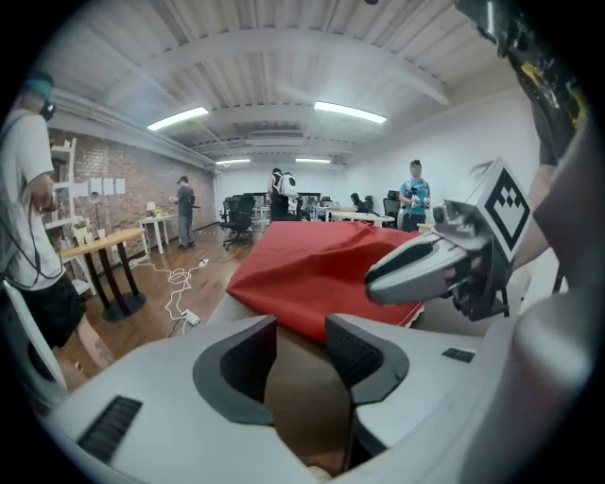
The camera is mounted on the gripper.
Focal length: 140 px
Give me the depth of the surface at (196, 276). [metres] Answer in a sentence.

The surface at (196, 276) appears at a camera distance of 1.6 m.

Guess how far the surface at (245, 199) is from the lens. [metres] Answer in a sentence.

The surface at (245, 199) appears at a camera distance of 3.1 m.

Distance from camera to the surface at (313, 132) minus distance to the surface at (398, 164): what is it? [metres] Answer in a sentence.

Along the optical axis, the surface at (313, 132) is offset behind the surface at (398, 164) by 0.9 m.

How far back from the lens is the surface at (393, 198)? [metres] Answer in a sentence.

Along the camera's viewing axis, the surface at (393, 198) is 2.6 m out.

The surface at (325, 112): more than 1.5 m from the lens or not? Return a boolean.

true

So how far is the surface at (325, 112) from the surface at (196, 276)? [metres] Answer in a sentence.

Measured point to point, the surface at (325, 112) and the surface at (196, 276) are 3.7 m apart.

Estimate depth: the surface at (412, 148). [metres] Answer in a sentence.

The surface at (412, 148) lies at roughly 2.1 m from the camera.

